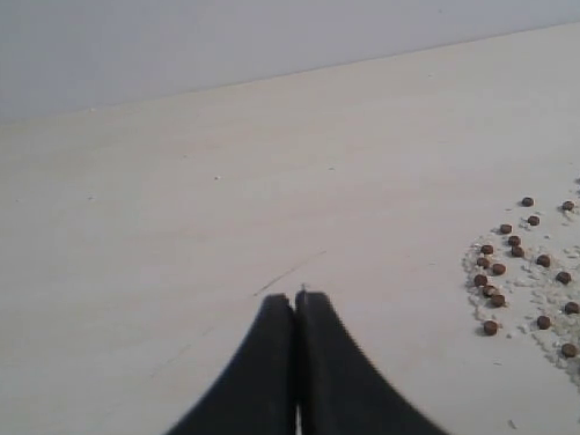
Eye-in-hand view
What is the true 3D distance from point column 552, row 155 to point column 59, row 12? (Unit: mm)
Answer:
Approximately 525 millimetres.
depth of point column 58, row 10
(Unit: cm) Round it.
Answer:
About 62 centimetres.
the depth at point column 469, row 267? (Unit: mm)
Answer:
That's 385 millimetres.
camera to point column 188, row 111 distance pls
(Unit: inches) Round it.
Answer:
About 26 inches from the camera.
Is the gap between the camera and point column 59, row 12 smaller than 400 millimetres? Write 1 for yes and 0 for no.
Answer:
0
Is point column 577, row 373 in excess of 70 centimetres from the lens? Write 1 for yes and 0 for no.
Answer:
0
